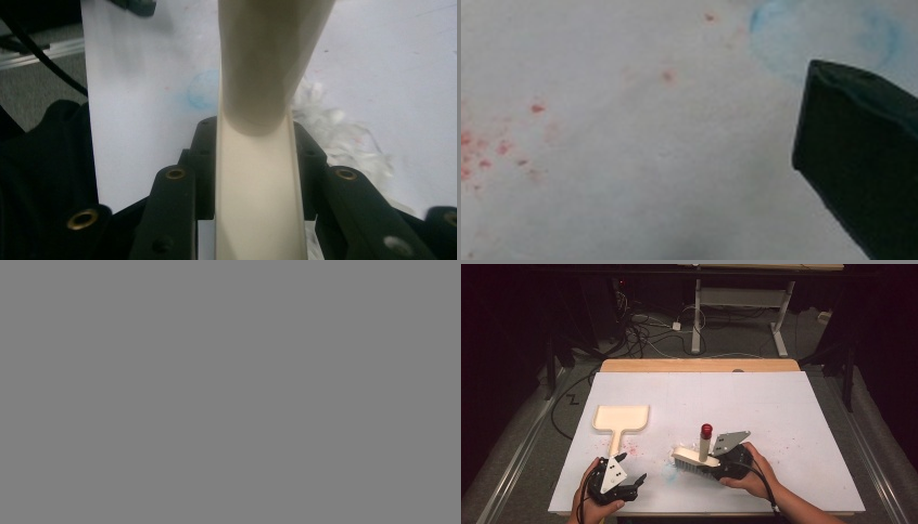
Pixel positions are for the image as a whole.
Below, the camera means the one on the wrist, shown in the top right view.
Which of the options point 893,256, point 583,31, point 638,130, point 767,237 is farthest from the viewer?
point 583,31

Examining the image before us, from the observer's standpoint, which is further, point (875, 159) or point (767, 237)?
point (767, 237)

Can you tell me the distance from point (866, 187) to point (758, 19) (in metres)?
0.101

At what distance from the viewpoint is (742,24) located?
179 millimetres

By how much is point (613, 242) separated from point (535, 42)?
0.284ft

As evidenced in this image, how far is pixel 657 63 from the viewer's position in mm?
173

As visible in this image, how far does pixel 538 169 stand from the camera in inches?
6.02

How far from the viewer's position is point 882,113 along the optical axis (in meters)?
0.087

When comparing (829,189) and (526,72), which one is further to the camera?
(526,72)

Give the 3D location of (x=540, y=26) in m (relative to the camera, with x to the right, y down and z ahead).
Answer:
(-0.058, -0.040, 0.188)

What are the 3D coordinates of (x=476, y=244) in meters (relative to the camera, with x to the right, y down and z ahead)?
(-0.063, 0.034, 0.140)

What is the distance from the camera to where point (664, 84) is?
0.551 feet

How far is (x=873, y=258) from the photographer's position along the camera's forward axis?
0.301ft

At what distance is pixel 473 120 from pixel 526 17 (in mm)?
50

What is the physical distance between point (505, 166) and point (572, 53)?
0.049 meters

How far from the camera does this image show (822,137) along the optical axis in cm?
10.1

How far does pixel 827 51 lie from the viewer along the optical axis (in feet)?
0.558
